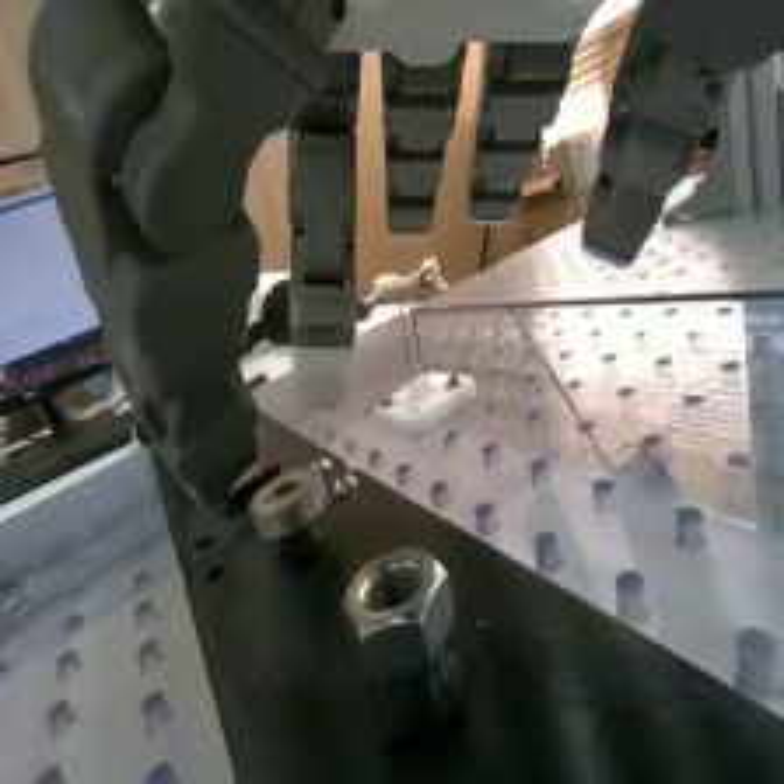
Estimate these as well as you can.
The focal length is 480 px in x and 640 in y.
Which has fewer pixel columns between it and the image's right edge: the big shiny nut @ (397, 621) or the monitor @ (50, 334)?
=> the big shiny nut
In a horizontally mirrored copy of this shot, the big shiny nut @ (397, 621) sits on which side of the monitor @ (50, 334), right or left?
=> left
To get the monitor @ (50, 334) sharp after focusing on the big shiny nut @ (397, 621), would the focus have to move closer in?
=> no
Scanning the photo from top to bottom, which of the monitor @ (50, 334) or the big shiny nut @ (397, 621) would you reach last?
=> the big shiny nut
